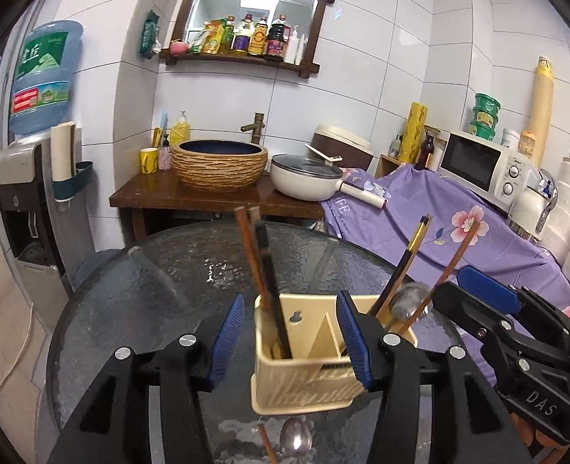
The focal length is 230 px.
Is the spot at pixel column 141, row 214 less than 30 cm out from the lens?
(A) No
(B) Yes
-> (A)
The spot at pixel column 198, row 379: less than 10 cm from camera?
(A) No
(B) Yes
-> (B)
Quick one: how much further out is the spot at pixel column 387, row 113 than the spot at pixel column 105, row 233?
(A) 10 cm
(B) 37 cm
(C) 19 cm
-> (B)
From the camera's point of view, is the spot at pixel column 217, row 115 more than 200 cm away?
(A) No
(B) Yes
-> (A)
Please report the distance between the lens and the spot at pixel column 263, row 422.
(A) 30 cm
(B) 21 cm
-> (B)
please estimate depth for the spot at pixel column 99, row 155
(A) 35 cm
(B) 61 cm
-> (B)
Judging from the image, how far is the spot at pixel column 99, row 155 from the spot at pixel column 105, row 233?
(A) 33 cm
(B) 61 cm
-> (A)
